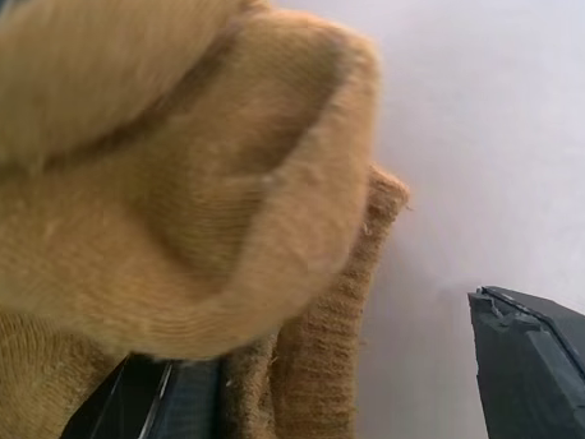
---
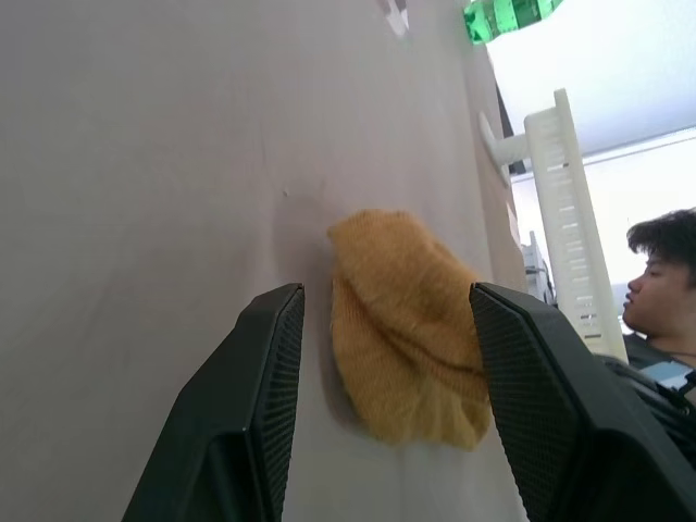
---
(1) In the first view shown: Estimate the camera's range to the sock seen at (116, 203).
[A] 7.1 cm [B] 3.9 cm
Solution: A
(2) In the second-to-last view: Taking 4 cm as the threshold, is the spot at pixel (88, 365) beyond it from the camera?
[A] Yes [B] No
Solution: A
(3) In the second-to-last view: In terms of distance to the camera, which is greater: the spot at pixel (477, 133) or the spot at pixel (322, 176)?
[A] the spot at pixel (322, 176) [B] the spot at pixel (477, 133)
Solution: B
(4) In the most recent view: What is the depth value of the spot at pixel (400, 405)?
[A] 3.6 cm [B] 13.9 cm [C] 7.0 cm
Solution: B
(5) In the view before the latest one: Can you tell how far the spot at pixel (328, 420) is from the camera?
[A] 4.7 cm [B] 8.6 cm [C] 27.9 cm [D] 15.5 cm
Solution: B
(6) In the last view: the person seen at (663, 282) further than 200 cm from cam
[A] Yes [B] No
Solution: B
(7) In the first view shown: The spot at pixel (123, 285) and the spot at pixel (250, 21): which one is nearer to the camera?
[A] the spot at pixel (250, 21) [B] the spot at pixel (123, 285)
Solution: B
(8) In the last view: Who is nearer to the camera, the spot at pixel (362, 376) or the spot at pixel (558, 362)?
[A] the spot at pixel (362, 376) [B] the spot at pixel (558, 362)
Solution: B
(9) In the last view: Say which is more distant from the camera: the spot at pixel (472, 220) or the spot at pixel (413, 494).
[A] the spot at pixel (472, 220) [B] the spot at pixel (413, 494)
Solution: A
